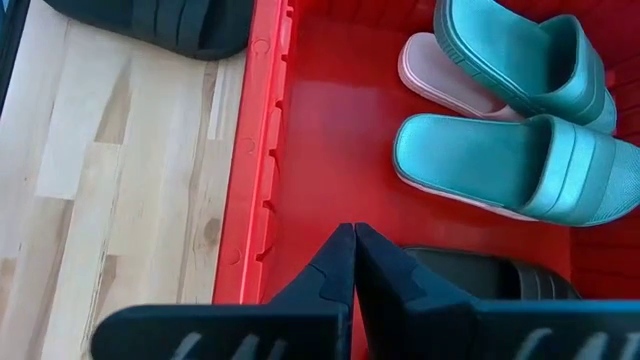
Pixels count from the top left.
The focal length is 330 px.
The range from the camera to the surface at column 178, row 287 is 36.3 centimeters.
The depth of the surface at column 127, row 155 is 37.5 centimeters.
From where the picture was taken, the surface at column 11, row 334 is about 33.5 centimeters away.
Along the camera's viewing axis, the surface at column 290, row 172 is 39.4 centimeters out.
The camera's distance to the surface at column 581, row 167 comes out to 30.9 centimeters.
